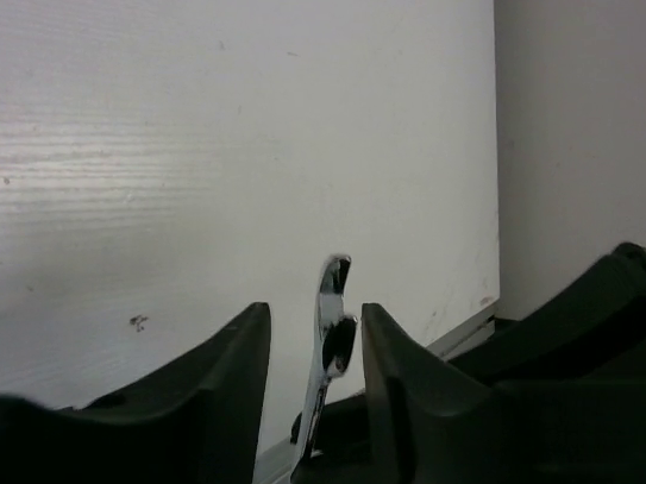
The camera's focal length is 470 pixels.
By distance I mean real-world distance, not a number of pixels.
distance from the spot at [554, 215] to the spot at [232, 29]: 54.5 cm
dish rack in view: no
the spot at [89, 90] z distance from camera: 22.9 cm
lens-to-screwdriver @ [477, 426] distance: screwdriver not found
